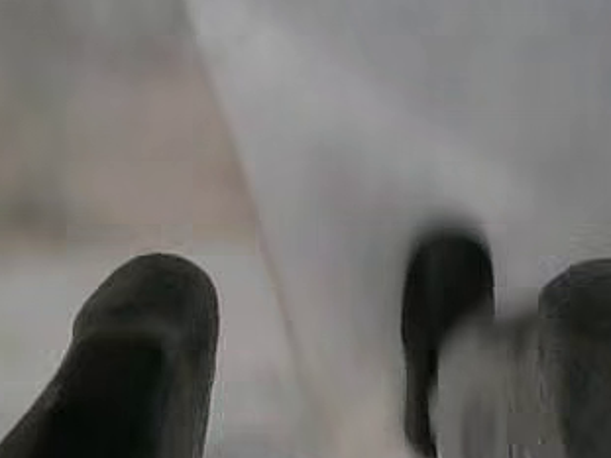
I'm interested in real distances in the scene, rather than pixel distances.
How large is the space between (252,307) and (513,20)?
0.955 feet

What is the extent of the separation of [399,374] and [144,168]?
25.1 centimetres

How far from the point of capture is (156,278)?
0.098 metres

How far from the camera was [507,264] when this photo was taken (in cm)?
61.6

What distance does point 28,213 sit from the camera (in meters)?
0.612

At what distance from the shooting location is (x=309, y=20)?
1.967 feet

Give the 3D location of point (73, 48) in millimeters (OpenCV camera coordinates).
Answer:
(-170, -133, 601)

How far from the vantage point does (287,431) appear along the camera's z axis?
0.624 meters

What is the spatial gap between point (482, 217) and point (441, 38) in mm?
138

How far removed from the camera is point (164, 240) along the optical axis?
0.611 metres

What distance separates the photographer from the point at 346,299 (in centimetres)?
61.6

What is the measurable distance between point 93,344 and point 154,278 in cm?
2.0

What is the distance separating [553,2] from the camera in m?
0.600

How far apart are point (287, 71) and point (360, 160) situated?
0.279ft

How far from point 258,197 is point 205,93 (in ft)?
0.284

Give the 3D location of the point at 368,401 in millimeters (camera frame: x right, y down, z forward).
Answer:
(49, 135, 623)

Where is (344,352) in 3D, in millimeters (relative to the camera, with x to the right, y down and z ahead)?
(31, 96, 619)

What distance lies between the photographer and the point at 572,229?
615mm
